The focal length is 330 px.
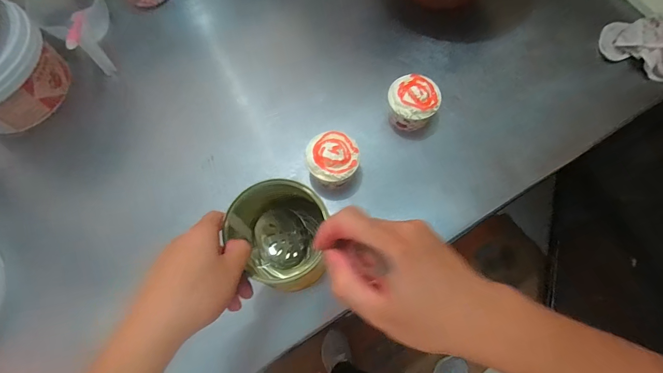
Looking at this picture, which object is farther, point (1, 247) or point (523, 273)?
point (523, 273)

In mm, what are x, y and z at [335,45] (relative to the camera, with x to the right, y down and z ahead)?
(8, -282, 667)

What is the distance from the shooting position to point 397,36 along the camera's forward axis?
620mm

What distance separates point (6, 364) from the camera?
0.48 m

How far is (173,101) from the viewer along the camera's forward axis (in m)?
0.68

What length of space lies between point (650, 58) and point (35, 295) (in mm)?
1090

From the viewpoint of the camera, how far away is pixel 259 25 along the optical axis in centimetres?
68.0

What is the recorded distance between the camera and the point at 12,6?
525 mm

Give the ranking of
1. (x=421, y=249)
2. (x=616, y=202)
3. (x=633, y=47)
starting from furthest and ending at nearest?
(x=616, y=202), (x=633, y=47), (x=421, y=249)

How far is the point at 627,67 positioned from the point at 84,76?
3.248ft

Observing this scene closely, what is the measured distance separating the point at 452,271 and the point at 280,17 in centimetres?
63.4

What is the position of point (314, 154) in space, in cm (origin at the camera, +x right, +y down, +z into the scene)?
(-2.5, -4.6, 48.6)

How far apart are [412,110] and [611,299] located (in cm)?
101.9

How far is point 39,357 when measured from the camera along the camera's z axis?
1.665ft

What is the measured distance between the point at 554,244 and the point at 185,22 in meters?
1.28

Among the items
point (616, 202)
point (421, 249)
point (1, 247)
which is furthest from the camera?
point (616, 202)

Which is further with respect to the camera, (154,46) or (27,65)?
(154,46)

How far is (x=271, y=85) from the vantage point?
27.77 inches

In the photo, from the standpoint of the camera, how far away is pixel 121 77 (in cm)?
64.8

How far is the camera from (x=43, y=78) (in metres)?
0.55

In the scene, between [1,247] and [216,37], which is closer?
[1,247]

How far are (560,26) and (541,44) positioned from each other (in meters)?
0.05

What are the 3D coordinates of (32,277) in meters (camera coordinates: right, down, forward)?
(-0.475, 0.144, 0.530)
